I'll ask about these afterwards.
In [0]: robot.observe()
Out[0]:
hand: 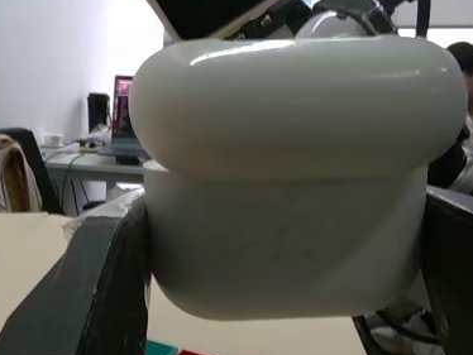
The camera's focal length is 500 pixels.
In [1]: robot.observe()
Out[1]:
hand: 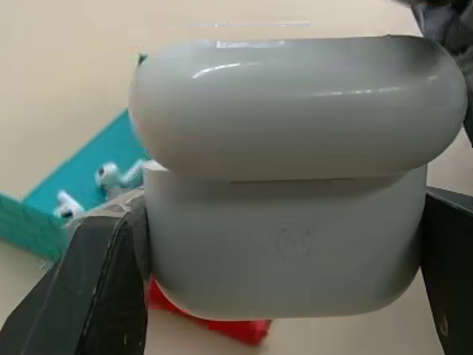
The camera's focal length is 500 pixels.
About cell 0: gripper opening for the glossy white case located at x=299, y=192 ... 5.2 cm.
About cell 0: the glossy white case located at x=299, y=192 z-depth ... 8.7 cm.
